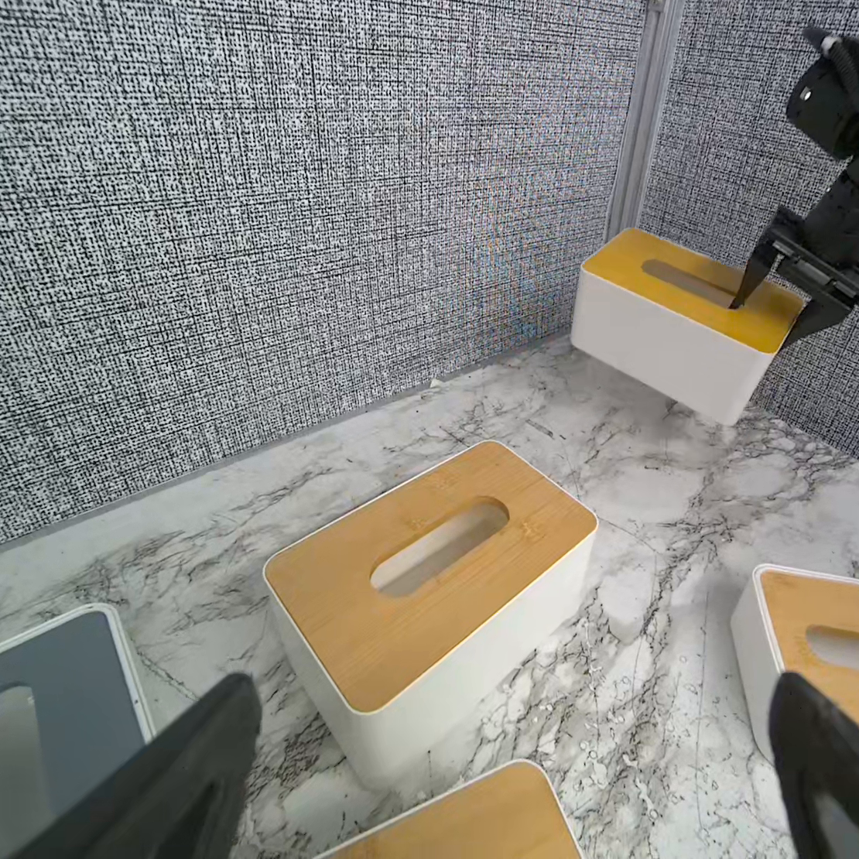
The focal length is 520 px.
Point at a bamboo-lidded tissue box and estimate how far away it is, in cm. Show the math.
Pixel: (667, 323)
Endpoints: (583, 265), (769, 365)
Size in the image = sqrt((769 - 583)**2 + (365 - 265)**2) = 211 px
True size ~ 19.9 cm
Depth = focal length * true size / size in the image = 520 * 19.9 / 211 = 49.0 cm
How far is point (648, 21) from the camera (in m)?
0.716
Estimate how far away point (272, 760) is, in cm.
33.1
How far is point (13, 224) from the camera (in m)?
0.393
